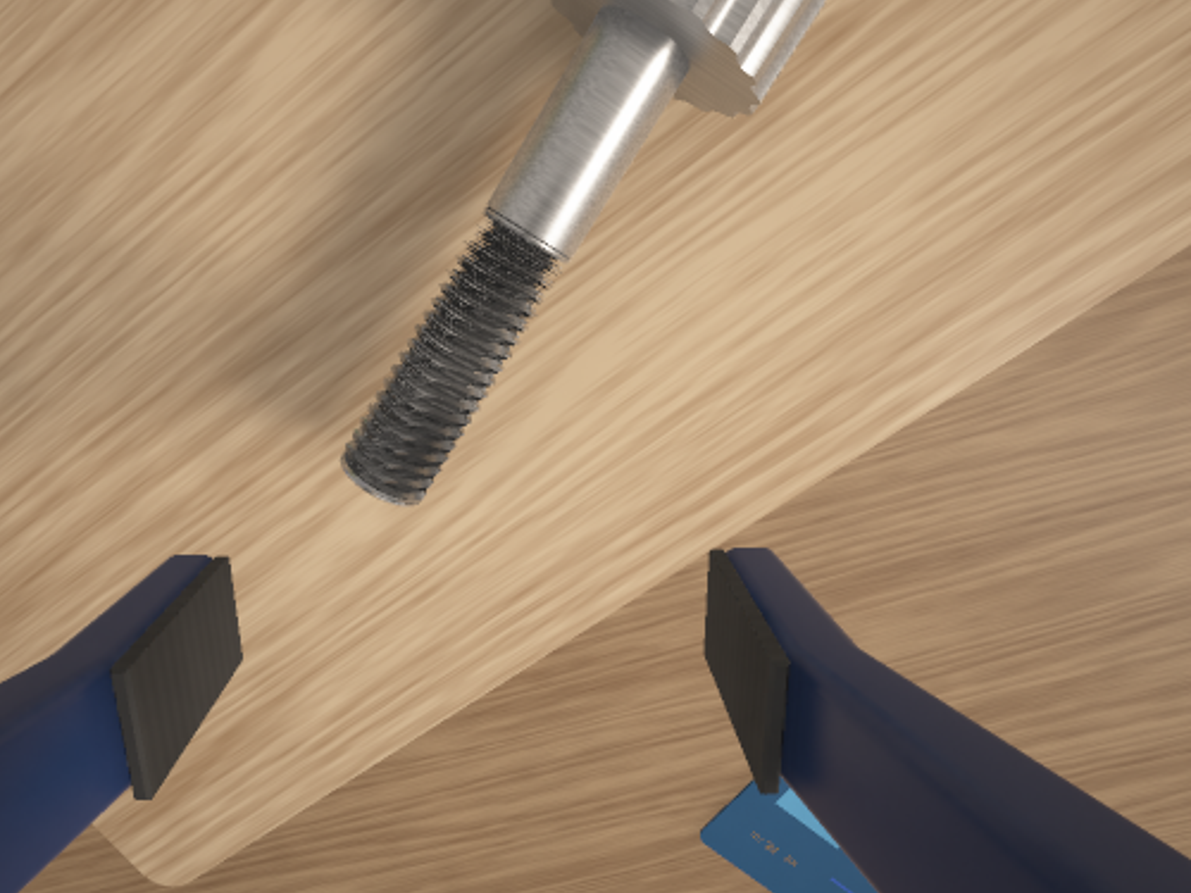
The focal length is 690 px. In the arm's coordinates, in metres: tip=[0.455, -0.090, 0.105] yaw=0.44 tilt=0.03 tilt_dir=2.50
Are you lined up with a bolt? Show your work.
Bolt: pixel (665, 15)
Spot straight below the gripper: (495, 474)
Gap right in the picture: about 0.032 m
Gap up in the picture: about 0.090 m
Picture right, in the arm's axes = (cos(yaw), sin(yaw)) = (cos(0.44), sin(0.44)) = (0.905, 0.426)
Picture up, in the arm's axes = (-sin(yaw), cos(yaw)) = (-0.426, 0.905)
Move = gap right * picture right + gap up * picture up = 0.032 * (0.905, 0.426) + 0.090 * (-0.426, 0.905) = (-0.009, 0.095) m
Goal = tip + move = (0.455, -0.090) + (-0.009, 0.095) = (0.446, 0.005) m
Length of the move = sqrt((-0.009)^2 + 0.095^2) = 0.095 m
Lined up (within 0.02 m)? 0.095 >= 0.02, so no
